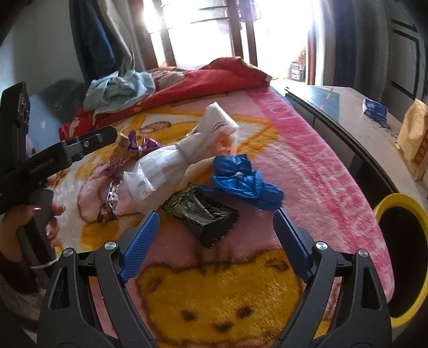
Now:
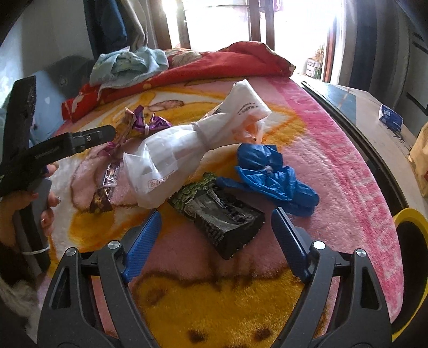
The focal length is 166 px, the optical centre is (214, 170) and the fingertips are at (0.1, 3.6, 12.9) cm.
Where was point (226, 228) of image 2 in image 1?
[205, 222]
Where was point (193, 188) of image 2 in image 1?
[179, 195]
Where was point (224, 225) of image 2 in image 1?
[203, 220]
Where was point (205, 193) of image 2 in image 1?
[188, 198]
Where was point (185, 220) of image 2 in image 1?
[175, 221]
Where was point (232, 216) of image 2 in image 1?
[209, 214]
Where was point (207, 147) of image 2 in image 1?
[188, 162]
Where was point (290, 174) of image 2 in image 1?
[257, 176]
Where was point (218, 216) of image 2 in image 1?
[198, 214]
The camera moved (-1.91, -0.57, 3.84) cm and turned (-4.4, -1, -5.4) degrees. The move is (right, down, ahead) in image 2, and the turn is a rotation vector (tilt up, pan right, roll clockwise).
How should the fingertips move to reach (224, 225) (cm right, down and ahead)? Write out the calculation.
Same point in image 1: (203, 220)
Lens distortion: small
With the camera's turn undone = (203, 220) rotated by (4.4, 1, 5.4) degrees = (202, 205)
Shift in x = 202 - 224 = -22 px
Pixels from centre = 202 - 214 = -12 px
Depth = (focal length * move right - pixels from centre * move ahead) / shift = (166 * (-1.91) - (-12) * 3.84) / (-22) = (-317.06 - (-46.08)) / (-22) = -270.98 / (-22) = 12.3 cm
Right of the camera = (x - centre x) * depth / focal length = (224 - 214) * 12.3 / 166 = 0.7 cm
Down from the camera = (y - centre y) * depth / focal length = (225 - 170) * 12.3 / 166 = 4.1 cm
Offset = (right, down, depth) - fingertips = (0.7, 4.1, 12.3) - (0.1, 3.6, 12.9) = (0.6, 0.5, -0.6) cm
If I closed now, would that point be between the fingertips? yes
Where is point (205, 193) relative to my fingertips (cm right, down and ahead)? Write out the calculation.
Same point in image 1: (188, 198)
Lens distortion: small
With the camera's turn undone = (188, 198) rotated by (4.4, 1, 5.4) degrees = (189, 183)
Shift in x = 189 - 205 = -16 px
Pixels from centre = 189 - 214 = -25 px
Depth = (focal length * move right - pixels from centre * move ahead) / shift = (166 * (-1.91) - (-25) * 3.84) / (-16) = (-317.06 - (-96)) / (-16) = -221.06 / (-16) = 13.8 cm
Right of the camera = (x - centre x) * depth / focal length = (205 - 214) * 13.8 / 166 = -0.7 cm
Down from the camera = (y - centre y) * depth / focal length = (193 - 170) * 13.8 / 166 = 1.9 cm
Offset = (right, down, depth) - fingertips = (-0.7, 1.9, 13.8) - (0.1, 3.6, 12.9) = (-0.8, -1.7, 0.9) cm
If I closed now, would that point be between the fingertips? maybe
